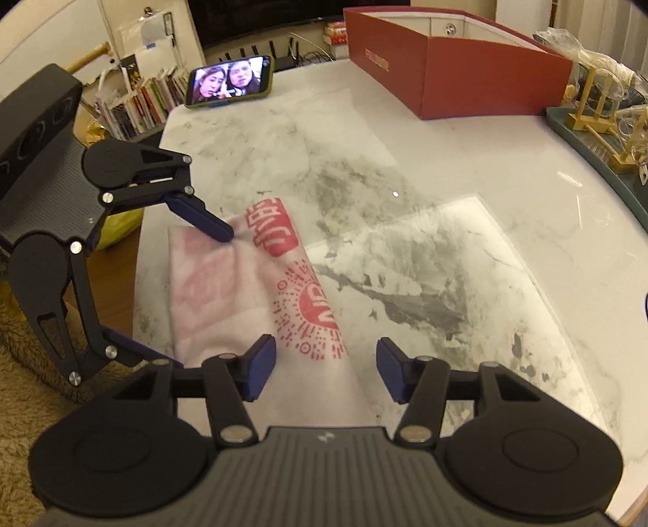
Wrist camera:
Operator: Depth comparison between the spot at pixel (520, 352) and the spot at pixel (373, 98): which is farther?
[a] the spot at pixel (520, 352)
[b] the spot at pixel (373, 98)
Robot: b
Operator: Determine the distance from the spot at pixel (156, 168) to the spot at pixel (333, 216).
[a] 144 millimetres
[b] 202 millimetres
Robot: a
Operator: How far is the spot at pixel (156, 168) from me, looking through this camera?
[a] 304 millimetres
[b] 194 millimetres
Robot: b
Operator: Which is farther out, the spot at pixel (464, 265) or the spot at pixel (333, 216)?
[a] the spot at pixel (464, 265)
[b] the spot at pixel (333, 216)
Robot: b
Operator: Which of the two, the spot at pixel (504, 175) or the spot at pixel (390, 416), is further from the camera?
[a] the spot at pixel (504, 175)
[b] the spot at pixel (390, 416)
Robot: a
